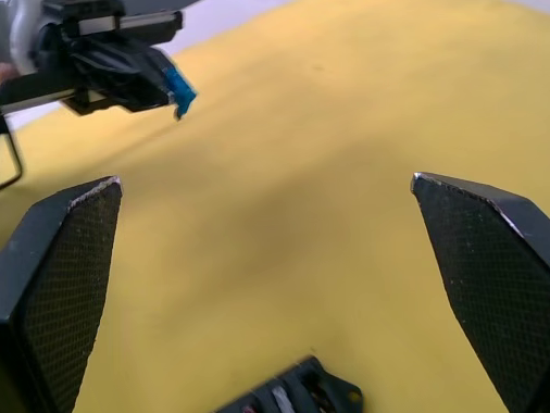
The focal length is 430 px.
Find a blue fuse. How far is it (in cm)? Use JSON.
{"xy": [183, 94], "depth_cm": 20.3}
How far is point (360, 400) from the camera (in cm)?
19.7
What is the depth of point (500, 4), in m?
0.38
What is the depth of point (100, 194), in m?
0.09
